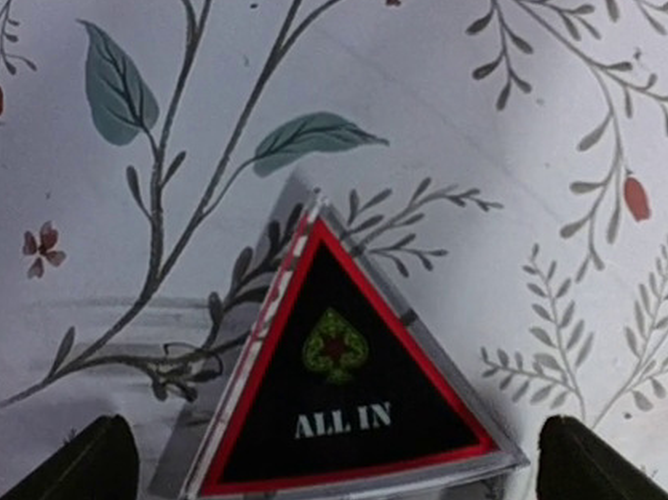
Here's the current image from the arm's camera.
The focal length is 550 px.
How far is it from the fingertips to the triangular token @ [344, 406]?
I'd put it at 0.3 inches.

